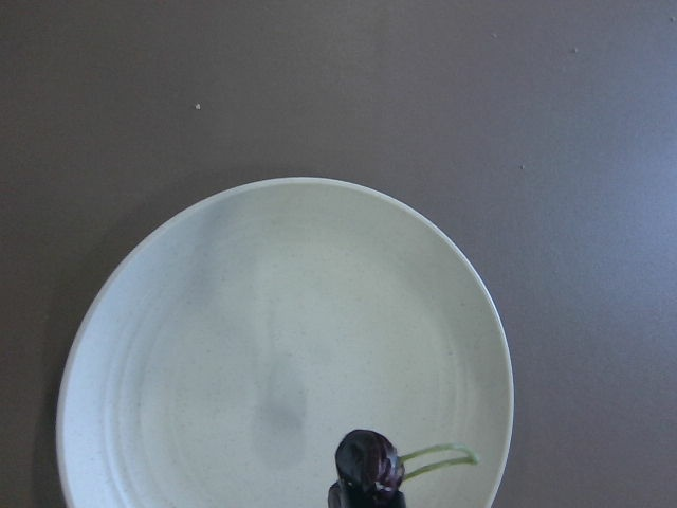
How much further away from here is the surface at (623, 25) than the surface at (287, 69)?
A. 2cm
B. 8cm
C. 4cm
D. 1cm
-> B.
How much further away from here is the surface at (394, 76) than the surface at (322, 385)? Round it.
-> 4cm.
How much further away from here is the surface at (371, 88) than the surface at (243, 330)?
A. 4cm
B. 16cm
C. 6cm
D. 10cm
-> A.
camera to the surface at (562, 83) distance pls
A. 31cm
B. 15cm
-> A.
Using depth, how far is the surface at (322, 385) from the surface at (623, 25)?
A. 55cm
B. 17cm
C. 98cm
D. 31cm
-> D.
